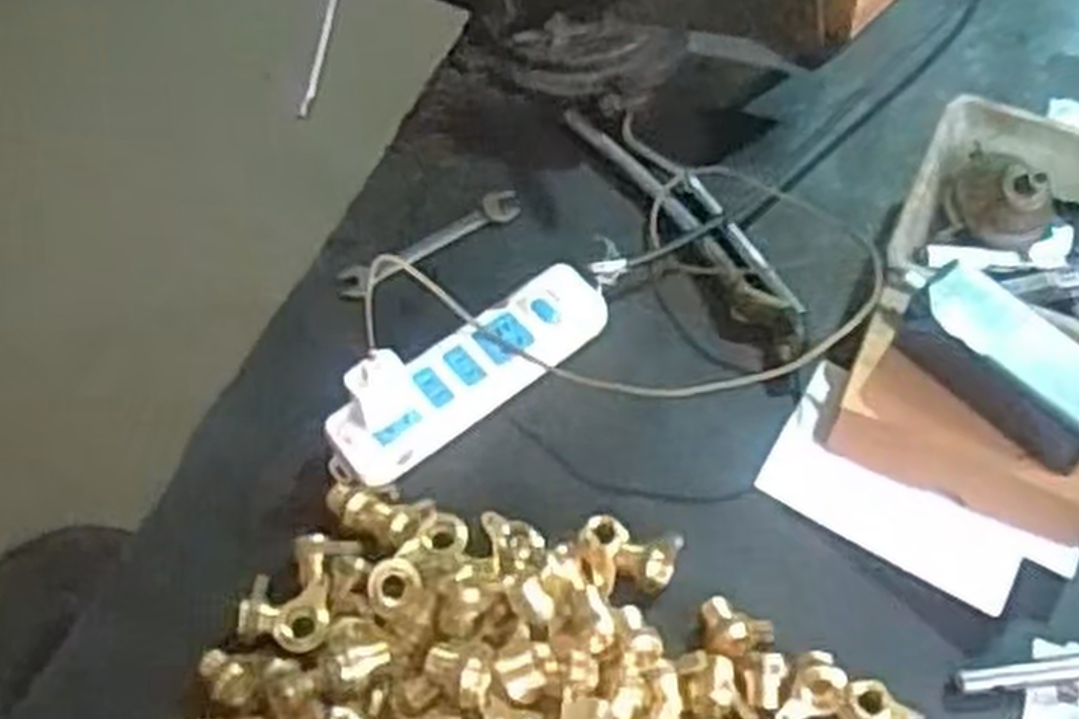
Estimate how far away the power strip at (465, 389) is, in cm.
80.6
